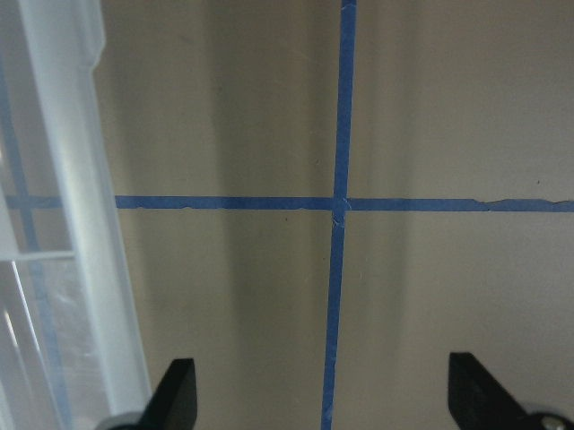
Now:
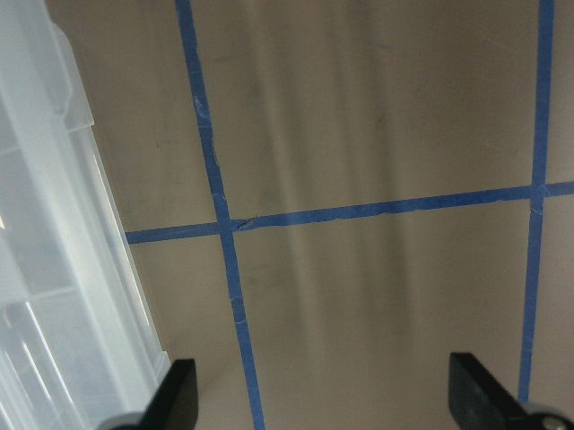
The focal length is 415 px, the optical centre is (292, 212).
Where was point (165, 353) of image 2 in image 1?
out of view
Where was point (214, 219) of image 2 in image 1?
[15, 194]
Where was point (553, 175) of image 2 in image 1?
[354, 190]
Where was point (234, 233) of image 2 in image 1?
[32, 209]
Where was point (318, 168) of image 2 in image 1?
[120, 154]
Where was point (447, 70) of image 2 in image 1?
[250, 72]
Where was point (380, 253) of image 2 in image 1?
[185, 247]
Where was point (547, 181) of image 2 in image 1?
[348, 195]
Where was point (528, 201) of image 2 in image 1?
[330, 212]
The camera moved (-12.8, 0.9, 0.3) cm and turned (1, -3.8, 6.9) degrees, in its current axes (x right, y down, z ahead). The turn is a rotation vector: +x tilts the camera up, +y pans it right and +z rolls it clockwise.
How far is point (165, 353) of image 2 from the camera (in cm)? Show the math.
In image 1: out of view, so can't triangulate
Depth ≈ 35.3 cm
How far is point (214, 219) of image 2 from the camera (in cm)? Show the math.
In image 1: (15, 194)
Lens distortion: small
With the camera's turn undone = (15, 194) rotated by (-1, 3.8, -6.9) degrees = (53, 232)
Shift in x = 53 − 214 = -161 px
Pixels from centre = 53 − 292 = -239 px
Depth = (focal length × move right − pixels from centre × move ahead) ÷ shift = (415 × (-12.8) − (-239) × 0.3) ÷ (-161) = (-5312 − (-71.7)) ÷ (-161) = -5240.3 ÷ (-161) = 32.5 cm
